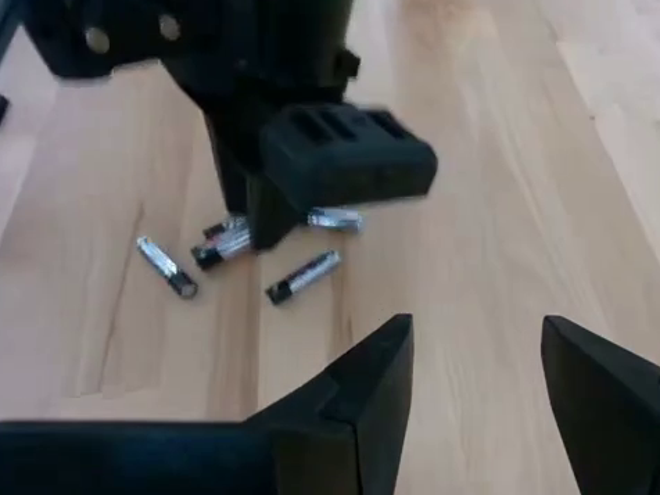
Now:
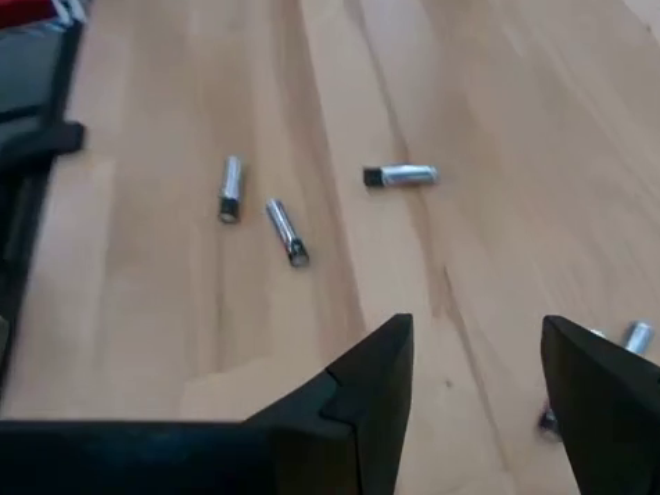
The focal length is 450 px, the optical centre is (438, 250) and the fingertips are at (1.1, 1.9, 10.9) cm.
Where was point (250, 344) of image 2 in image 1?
[135, 371]
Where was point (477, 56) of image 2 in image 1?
[431, 113]
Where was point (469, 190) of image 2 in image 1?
[390, 249]
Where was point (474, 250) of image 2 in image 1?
[381, 307]
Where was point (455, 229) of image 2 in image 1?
[368, 285]
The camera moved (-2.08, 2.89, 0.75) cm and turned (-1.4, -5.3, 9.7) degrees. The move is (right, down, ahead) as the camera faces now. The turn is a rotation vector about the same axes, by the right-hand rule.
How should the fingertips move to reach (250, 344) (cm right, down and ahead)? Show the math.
Same point in image 1: (135, 371)
Lens distortion: small
Without the rotation = (135, 371) rotated by (1.4, 5.3, -9.7) degrees = (216, 396)
Disparity in y = 396 - 344 = 52 px
Pixels from centre = 396 - 250 = 146 px
Depth = (focal length * move down - pixels from centre * move ahead) / disparity = (450 * 2.89 - 146 * 0.75) / 52 = (1300.5 - 109.5) / 52 = 1191 / 52 = 22.9 cm
Right of the camera = (x - centre x) * depth / focal length = (250 - 438) * 22.9 / 450 = -9.6 cm
Down from the camera = (y - centre y) * depth / focal length = (344 - 250) * 22.9 / 450 = 4.8 cm
From the fingertips = (right, down, depth) - fingertips = (-9.6, 4.8, 22.9) - (1.1, 1.9, 10.9) = (-10.7, 2.9, 12.0) cm
Between the fingers? no
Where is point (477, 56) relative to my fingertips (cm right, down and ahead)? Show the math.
Same point in image 1: (431, 113)
Lens distortion: small
Without the rotation = (431, 113) rotated by (1.4, 5.3, -9.7) degrees = (448, 101)
Disparity in y = 101 - 56 = 45 px
Pixels from centre = 101 - 250 = -149 px
Depth = (focal length * move down - pixels from centre * move ahead) / disparity = (450 * 2.89 - (-149) * 0.75) / 45 = (1300.5 - (-111.75)) / 45 = 1412.25 / 45 = 31.4 cm
Right of the camera = (x - centre x) * depth / focal length = (477 - 438) * 31.4 / 450 = 2.7 cm
Down from the camera = (y - centre y) * depth / focal length = (56 - 250) * 31.4 / 450 = -13.5 cm
From the fingertips = (right, down, depth) - fingertips = (2.7, -13.5, 31.4) - (1.1, 1.9, 10.9) = (1.6, -15.4, 20.5) cm
Between the fingers? no
